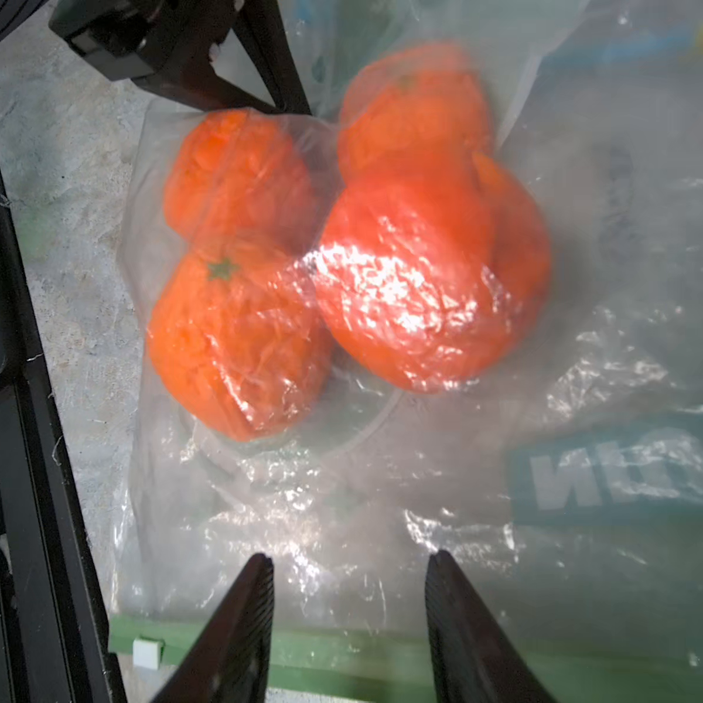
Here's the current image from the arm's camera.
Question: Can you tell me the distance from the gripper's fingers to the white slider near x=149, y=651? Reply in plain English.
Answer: From the fingertips, the distance to the white slider near x=149, y=651 comes to 0.111 m.

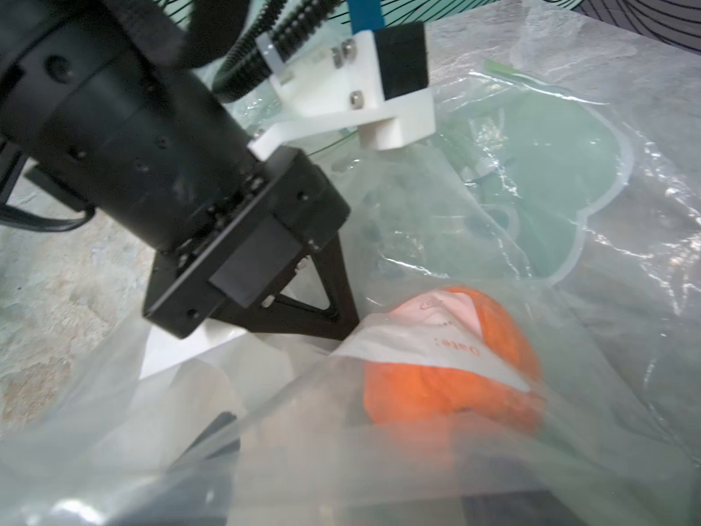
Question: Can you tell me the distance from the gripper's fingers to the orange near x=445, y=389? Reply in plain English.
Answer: From the fingertips, the distance to the orange near x=445, y=389 comes to 0.046 m.

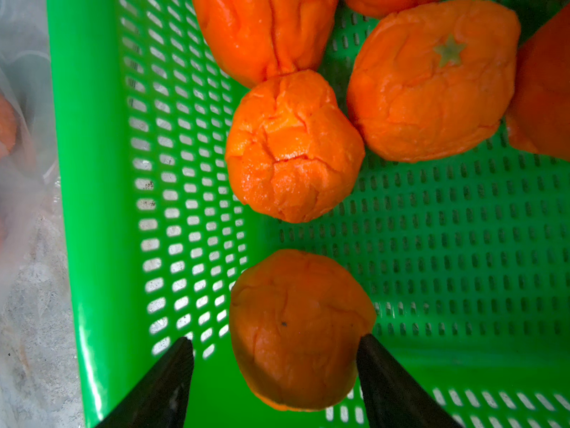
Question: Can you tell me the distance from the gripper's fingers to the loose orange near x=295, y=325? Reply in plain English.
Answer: From the fingertips, the distance to the loose orange near x=295, y=325 comes to 0.014 m.

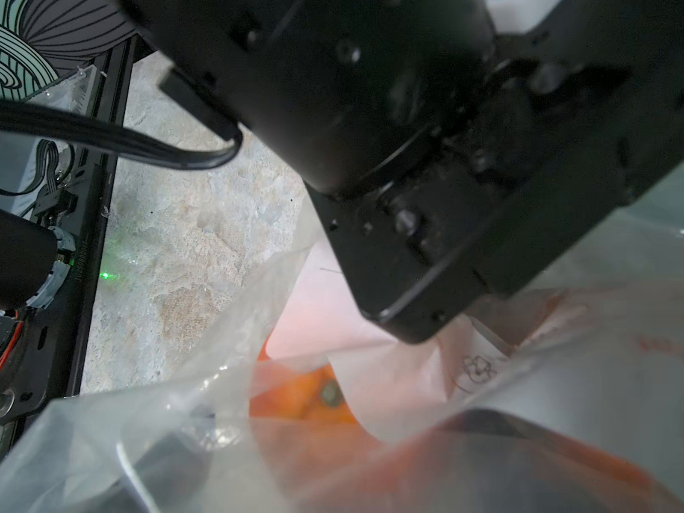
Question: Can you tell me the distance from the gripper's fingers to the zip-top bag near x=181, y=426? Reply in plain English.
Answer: From the fingertips, the distance to the zip-top bag near x=181, y=426 comes to 0.046 m.

